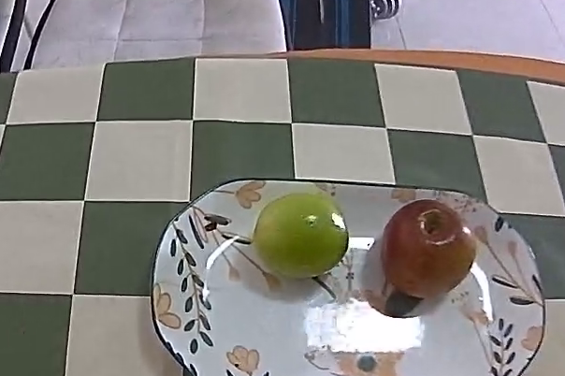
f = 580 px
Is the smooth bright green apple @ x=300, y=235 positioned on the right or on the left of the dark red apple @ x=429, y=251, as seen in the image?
Left
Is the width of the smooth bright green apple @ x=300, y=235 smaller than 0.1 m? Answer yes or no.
Yes
